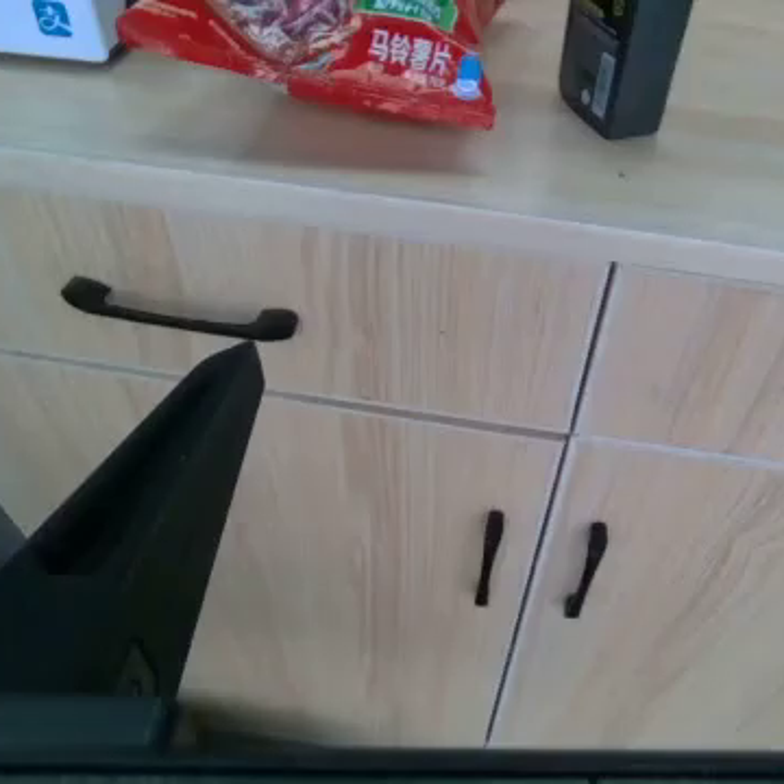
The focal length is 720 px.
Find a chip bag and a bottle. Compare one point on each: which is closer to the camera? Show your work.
Chip bag: pixel (319, 44), depth ≈ 31.2 cm
Bottle: pixel (623, 62), depth ≈ 35.2 cm
Depths: 31.2 < 35.2
Closer to the camera: chip bag
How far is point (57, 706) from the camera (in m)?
0.06
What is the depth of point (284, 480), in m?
0.52
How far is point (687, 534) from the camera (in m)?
0.53
